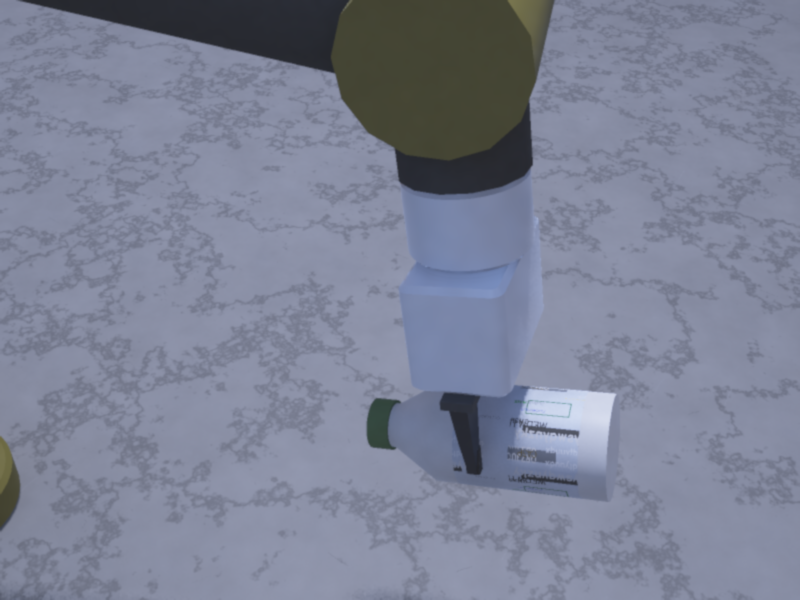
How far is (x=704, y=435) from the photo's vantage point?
796mm

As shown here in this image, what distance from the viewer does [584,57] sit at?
137.0 centimetres

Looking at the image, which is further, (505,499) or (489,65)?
(505,499)

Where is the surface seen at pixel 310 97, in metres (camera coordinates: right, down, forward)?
(-0.120, -0.271, 1.245)

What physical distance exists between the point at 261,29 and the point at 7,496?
1.504 feet

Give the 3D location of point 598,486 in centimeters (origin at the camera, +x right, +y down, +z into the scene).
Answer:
(10.5, 9.9, 49.2)

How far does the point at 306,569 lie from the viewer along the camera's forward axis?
681mm

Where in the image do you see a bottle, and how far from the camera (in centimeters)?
(512,440), 50.2 centimeters

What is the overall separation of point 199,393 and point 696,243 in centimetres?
55.8

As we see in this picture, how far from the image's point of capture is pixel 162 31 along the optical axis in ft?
1.381

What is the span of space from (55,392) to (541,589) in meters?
0.445

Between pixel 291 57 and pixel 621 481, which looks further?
pixel 621 481

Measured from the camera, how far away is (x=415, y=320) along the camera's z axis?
17.95 inches

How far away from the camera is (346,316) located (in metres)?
0.901

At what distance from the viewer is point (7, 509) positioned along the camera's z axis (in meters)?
0.698

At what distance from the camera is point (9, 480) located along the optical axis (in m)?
0.698

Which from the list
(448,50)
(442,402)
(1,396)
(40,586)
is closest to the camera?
(448,50)

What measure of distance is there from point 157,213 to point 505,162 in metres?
0.675
